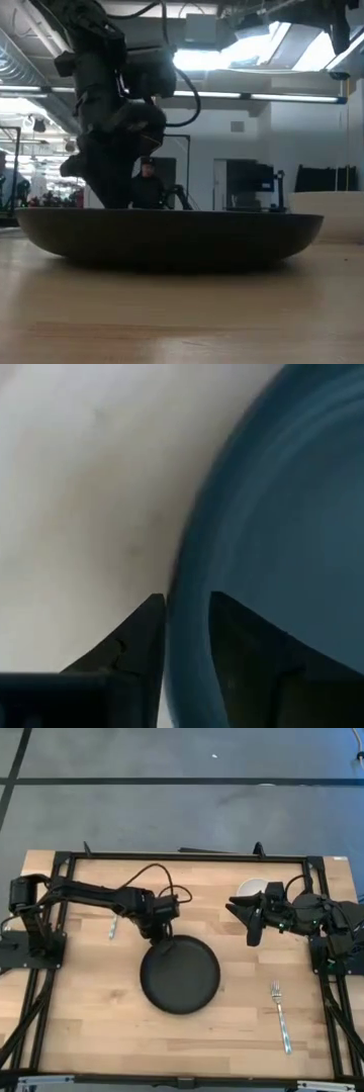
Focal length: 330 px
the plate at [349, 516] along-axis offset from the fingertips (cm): 4.9
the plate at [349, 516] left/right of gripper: right
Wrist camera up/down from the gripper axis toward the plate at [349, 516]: up
